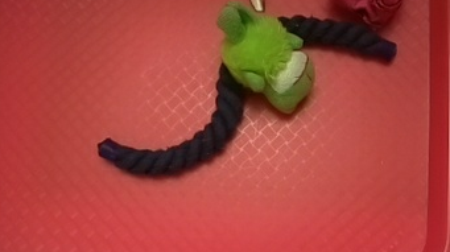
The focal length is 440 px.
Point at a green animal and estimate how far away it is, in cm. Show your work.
Pixel: (260, 54)
Edges: (239, 83), (284, 29)
Span in the image = √((284 - 239)² + (83 - 29)²) = 70 px
Physical span ≈ 4.2 cm
Depth = focal length × physical span / span in the image = 440 × 4.2 / 70 = 26.4 cm
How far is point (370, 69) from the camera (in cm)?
29.3
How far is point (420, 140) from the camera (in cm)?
28.9
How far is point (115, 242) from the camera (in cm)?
28.7
